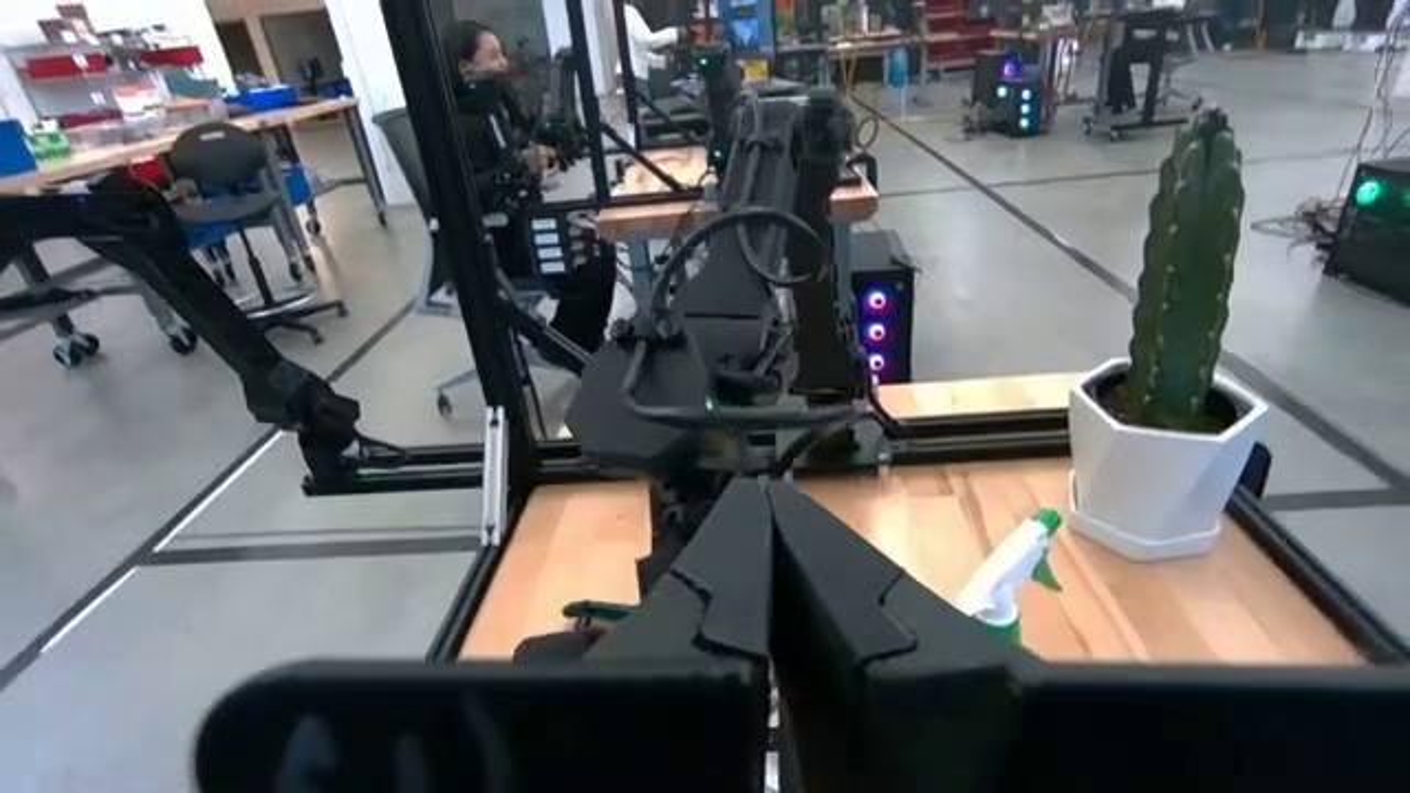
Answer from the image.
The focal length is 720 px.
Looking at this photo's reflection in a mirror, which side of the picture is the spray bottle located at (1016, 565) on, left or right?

left

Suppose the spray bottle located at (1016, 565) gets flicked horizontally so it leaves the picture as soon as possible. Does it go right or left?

right

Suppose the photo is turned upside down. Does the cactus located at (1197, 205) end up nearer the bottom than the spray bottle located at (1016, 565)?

yes

